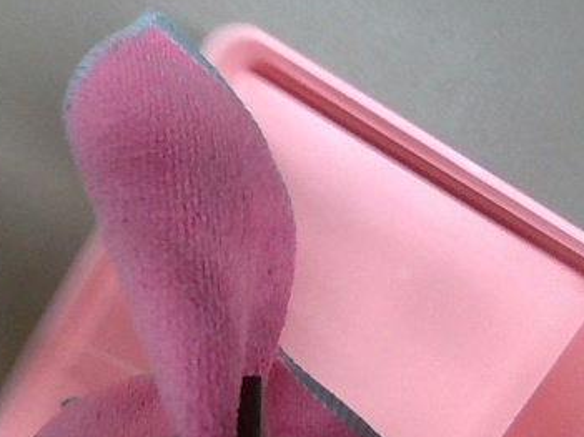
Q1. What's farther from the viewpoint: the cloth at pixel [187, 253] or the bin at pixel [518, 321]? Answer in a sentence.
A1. Between the bin at pixel [518, 321] and the cloth at pixel [187, 253], the one that lies farther from the camera is the bin.

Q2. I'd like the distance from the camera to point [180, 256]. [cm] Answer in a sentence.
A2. Seen from the camera, point [180, 256] lies at a depth of 13.1 cm.

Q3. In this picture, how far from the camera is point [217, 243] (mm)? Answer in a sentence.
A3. The depth of point [217, 243] is 136 mm.

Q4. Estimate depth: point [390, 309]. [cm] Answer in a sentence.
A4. Relative to the camera, point [390, 309] sits at a depth of 33.8 cm.

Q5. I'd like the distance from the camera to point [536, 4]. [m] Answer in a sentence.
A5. The distance from the camera to point [536, 4] is 0.311 m.

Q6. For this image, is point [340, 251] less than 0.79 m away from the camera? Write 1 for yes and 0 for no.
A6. 1

